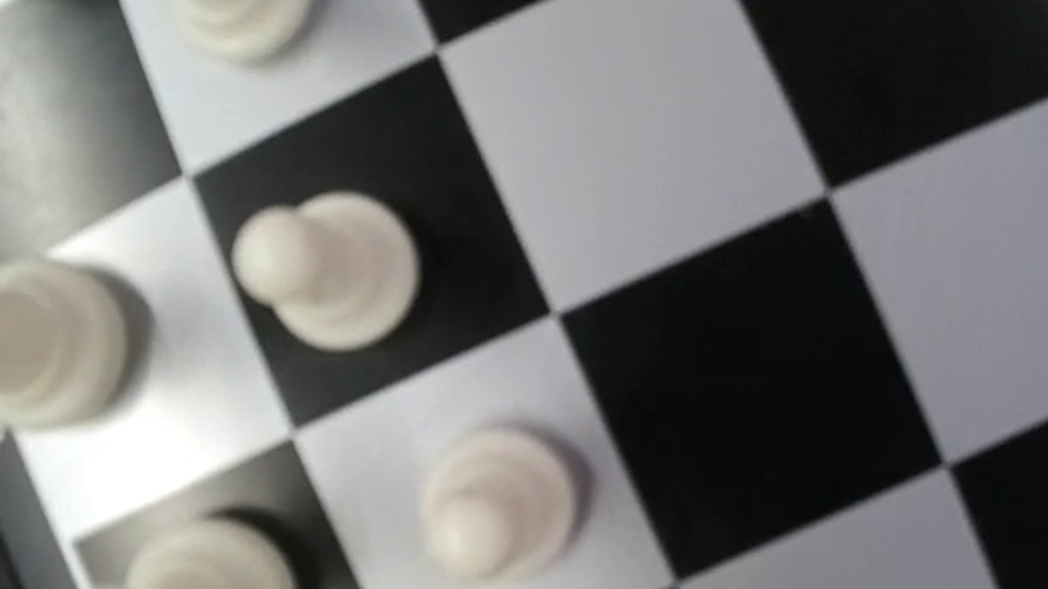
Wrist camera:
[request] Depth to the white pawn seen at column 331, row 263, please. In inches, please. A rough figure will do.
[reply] 4
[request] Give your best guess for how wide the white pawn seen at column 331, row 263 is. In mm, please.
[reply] 15
